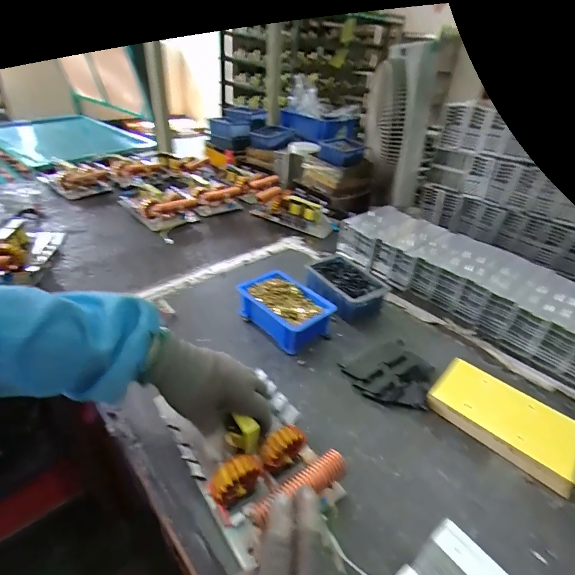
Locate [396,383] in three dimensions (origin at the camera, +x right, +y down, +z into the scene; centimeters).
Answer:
(15.6, 13.6, 50.6)

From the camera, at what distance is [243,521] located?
1.134 feet

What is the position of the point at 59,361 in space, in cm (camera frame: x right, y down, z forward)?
(-19.1, 6.2, 29.7)

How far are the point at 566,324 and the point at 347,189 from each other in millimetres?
697

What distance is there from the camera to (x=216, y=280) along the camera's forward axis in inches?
27.33

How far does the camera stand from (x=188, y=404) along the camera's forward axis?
352 mm

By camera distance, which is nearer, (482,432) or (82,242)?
(482,432)

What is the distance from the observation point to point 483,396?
474mm

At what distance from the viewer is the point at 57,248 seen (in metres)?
0.720

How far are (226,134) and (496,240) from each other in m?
0.977

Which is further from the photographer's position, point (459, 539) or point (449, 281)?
point (449, 281)

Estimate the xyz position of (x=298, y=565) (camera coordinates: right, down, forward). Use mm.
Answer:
(8, 210, 268)

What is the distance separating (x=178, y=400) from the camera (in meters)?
0.348

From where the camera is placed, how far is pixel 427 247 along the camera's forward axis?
2.457ft

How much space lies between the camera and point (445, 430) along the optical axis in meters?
0.457

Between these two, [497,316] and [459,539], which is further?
[497,316]

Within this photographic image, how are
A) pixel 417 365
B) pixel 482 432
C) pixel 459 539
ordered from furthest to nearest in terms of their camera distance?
1. pixel 417 365
2. pixel 482 432
3. pixel 459 539

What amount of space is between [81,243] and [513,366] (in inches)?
33.41

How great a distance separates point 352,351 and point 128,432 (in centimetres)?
33.5

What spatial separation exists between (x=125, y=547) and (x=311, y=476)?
0.849 meters

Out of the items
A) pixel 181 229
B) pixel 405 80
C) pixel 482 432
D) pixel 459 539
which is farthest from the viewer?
pixel 405 80

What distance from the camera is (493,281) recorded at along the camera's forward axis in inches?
25.60

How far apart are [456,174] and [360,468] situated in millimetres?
868
